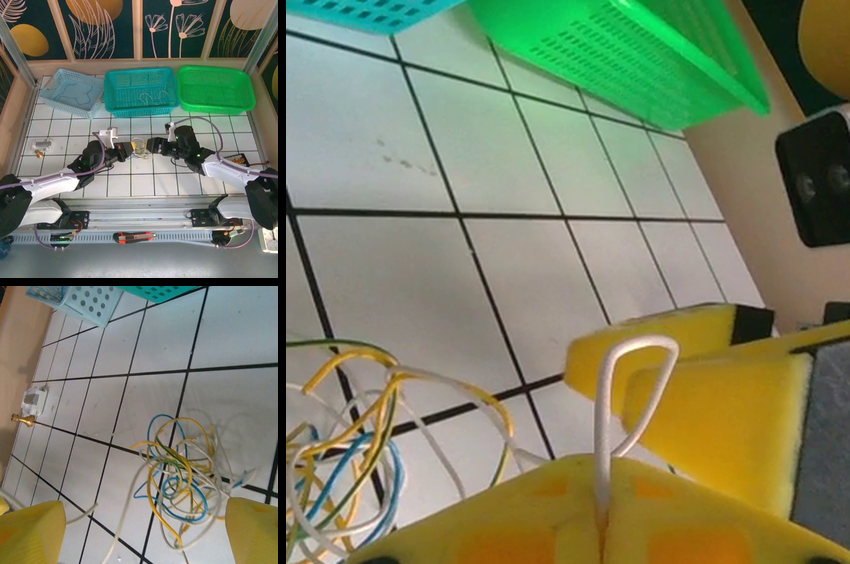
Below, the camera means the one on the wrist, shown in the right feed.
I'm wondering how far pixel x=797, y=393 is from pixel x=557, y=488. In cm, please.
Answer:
Straight line: 6.2 centimetres.
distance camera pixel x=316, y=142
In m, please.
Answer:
Its depth is about 0.296 metres.
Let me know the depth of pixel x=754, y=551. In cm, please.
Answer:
Close to 6.7 centimetres.
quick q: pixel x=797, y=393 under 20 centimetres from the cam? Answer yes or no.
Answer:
Yes.
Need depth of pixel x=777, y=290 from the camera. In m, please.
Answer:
Around 0.711 metres.
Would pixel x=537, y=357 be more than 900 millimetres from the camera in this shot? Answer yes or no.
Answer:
No.
